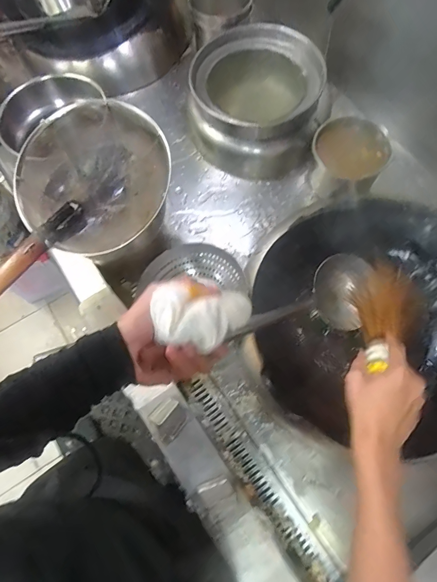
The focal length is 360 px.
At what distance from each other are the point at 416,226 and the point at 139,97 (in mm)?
854

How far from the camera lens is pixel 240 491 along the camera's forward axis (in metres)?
0.633

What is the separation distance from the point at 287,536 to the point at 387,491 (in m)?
0.380

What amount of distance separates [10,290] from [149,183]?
1147 mm

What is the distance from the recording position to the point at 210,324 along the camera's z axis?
0.360 metres

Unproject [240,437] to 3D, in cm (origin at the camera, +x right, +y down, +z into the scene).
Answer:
(4.6, 29.8, 73.0)

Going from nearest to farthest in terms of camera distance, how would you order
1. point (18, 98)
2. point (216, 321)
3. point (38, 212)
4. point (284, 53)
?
point (216, 321) < point (38, 212) < point (18, 98) < point (284, 53)

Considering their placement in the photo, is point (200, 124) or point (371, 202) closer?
point (371, 202)

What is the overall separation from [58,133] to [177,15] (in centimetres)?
63.8

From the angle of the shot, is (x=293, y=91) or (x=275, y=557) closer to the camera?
(x=275, y=557)

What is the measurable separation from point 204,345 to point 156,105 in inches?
36.97

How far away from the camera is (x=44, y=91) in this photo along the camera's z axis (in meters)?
0.793

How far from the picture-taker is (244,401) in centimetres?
75.2

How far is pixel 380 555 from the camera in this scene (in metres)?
0.343

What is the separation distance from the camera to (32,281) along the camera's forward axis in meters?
1.545

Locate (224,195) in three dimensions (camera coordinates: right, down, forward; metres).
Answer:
(0.017, -0.246, 0.923)

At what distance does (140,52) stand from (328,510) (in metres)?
1.227

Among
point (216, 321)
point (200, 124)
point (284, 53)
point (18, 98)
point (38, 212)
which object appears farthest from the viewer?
point (200, 124)

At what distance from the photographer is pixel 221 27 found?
99.1cm

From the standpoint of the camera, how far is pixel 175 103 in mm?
1057

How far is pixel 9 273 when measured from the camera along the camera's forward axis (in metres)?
0.619

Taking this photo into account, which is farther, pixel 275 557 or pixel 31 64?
pixel 31 64

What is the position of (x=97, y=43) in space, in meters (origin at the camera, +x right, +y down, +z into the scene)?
(-0.368, -0.751, 1.088)
